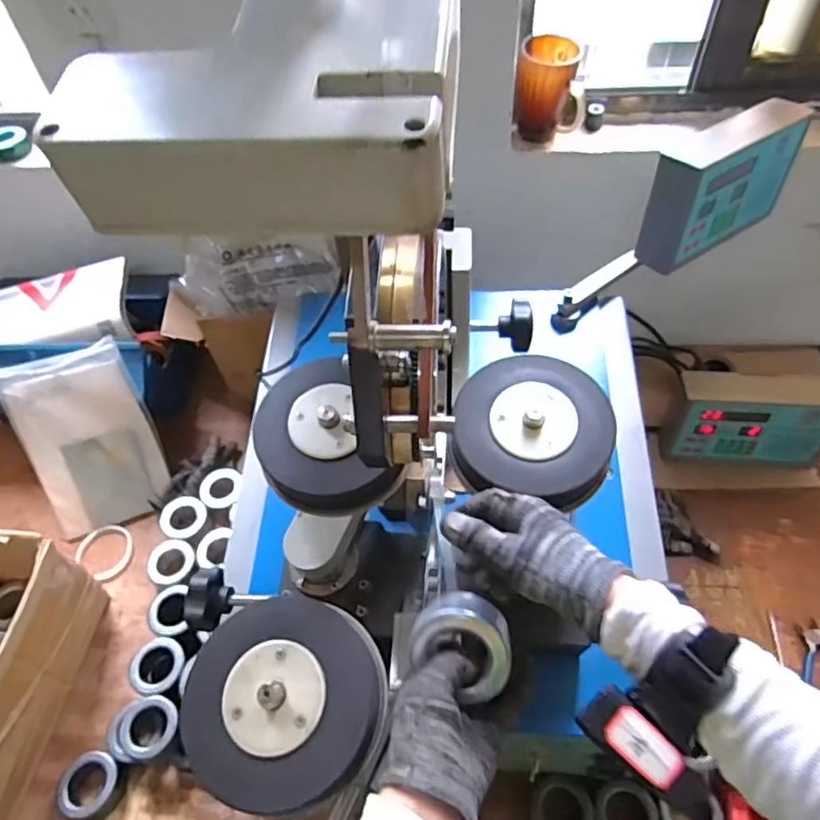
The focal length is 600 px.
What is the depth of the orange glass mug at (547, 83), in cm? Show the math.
Edges: (555, 34), (526, 142)
Real size: about 15.6 cm
Apparent size = sqrt((555 - 526)^2 + (142 - 34)^2) = 112 px
Distance = focal length * real size / apparent size = 600 * 15.6 / 112 = 83.6 cm
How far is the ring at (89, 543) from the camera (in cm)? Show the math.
Edges: (129, 531), (91, 575)
Real size: about 8.8 cm
Apparent size = sqrt((129 - 91)^2 + (575 - 531)^2) = 58 px
Distance = focal length * real size / apparent size = 600 * 8.8 / 58 = 91.0 cm
